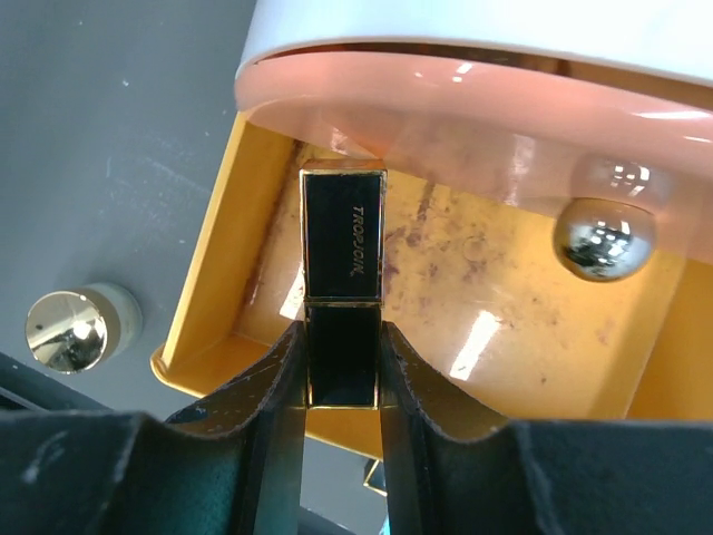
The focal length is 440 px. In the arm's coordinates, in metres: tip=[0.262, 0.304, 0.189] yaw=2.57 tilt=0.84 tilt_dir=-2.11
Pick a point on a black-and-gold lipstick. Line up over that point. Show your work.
Black-and-gold lipstick: at (344, 240)
Going straight down, the gripper lands at: (345, 330)
Error right in the image ≈ 0.001 m
Error up in the image ≈ 0.030 m
Image right, in the arm's axes = (cos(yaw), sin(yaw)) = (cos(2.57), sin(2.57)) = (-0.841, 0.541)
Image up, in the arm's axes = (-sin(yaw), cos(yaw)) = (-0.541, -0.841)
Move = error right * image right + error up * image up = 0.001 * (-0.841, 0.541) + 0.030 * (-0.541, -0.841) = (-0.017, -0.025) m
Goal = tip + move = (0.262, 0.304) + (-0.017, -0.025) = (0.245, 0.279) m
Distance to move = sqrt((-0.017)^2 + (-0.025)^2) = 0.030 m
Already lined up (within 0.02 m)? 0.030 >= 0.02, so no
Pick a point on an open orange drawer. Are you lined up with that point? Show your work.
Open orange drawer: at (217, 268)
Going straight down, the gripper lands at: (345, 330)
Error right in the image ≈ -0.048 m
Error up in the image ≈ 0.020 m
Image right, in the arm's axes = (cos(yaw), sin(yaw)) = (cos(2.57), sin(2.57)) = (-0.841, 0.541)
Image up, in the arm's axes = (-sin(yaw), cos(yaw)) = (-0.541, -0.841)
Move = error right * image right + error up * image up = -0.048 * (-0.841, 0.541) + 0.020 * (-0.541, -0.841) = (0.030, -0.043) m
Goal = tip + move = (0.262, 0.304) + (0.030, -0.043) = (0.292, 0.261) m
Distance to move = sqrt(0.030^2 + (-0.043)^2) = 0.052 m
Lined up (within 0.02 m)? 0.052 >= 0.02, so no
